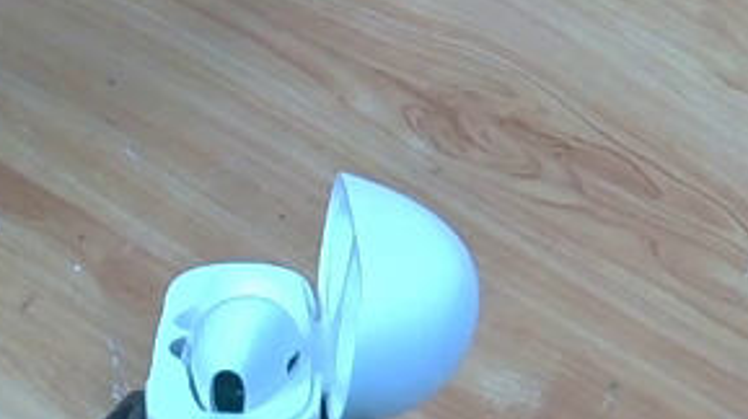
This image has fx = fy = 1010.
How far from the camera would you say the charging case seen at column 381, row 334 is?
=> The estimated depth of the charging case seen at column 381, row 334 from the camera is 10.8 cm.
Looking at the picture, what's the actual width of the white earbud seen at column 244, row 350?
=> The estimated width of the white earbud seen at column 244, row 350 is 1.4 cm.
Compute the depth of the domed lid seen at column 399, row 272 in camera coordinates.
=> The domed lid seen at column 399, row 272 appears at a camera distance of 11.1 cm.
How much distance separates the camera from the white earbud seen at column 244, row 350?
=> The white earbud seen at column 244, row 350 lies at roughly 11.4 cm from the camera.
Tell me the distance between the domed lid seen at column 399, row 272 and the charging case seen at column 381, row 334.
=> The distance of the domed lid seen at column 399, row 272 from the charging case seen at column 381, row 334 is about 0.8 cm.
